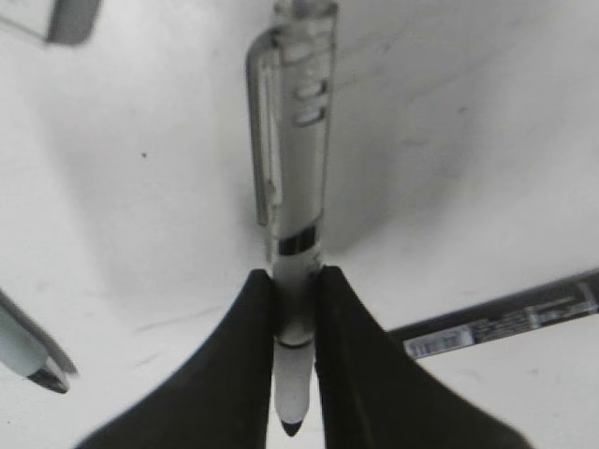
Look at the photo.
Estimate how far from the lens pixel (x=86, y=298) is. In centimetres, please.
14.8
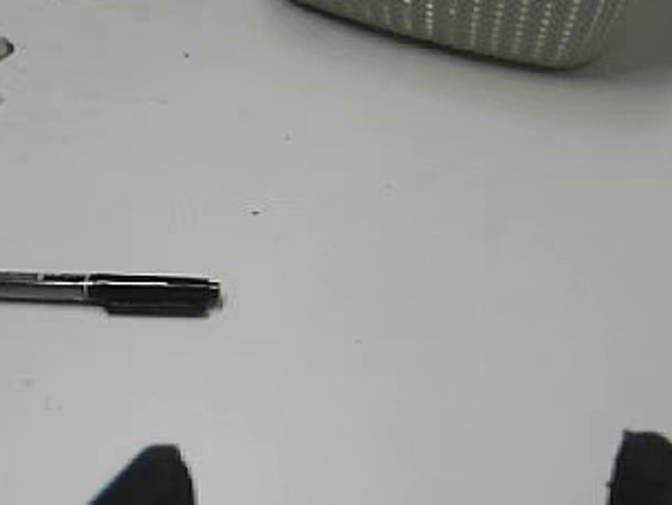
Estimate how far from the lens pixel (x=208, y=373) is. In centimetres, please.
39.8
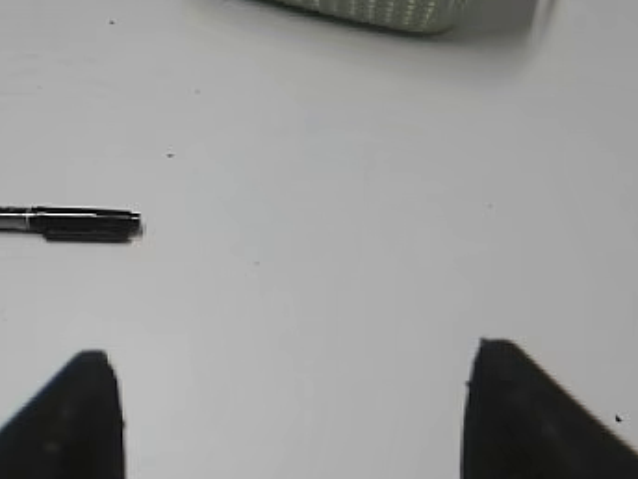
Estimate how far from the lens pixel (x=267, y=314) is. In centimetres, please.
39.2
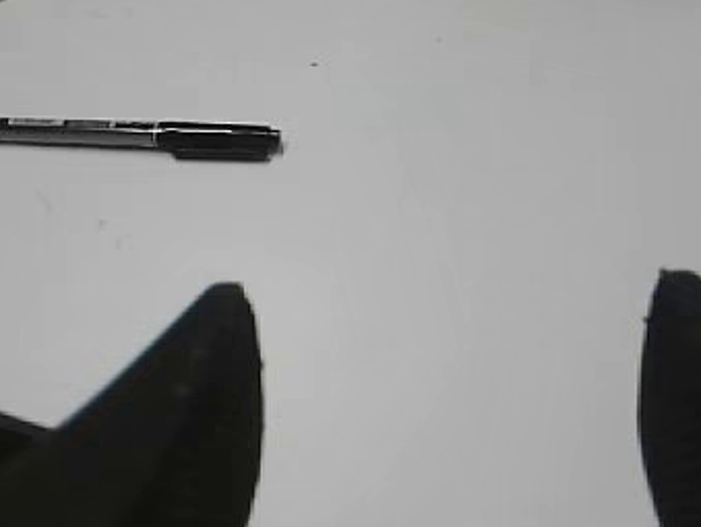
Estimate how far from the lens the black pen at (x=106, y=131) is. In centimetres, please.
41.8
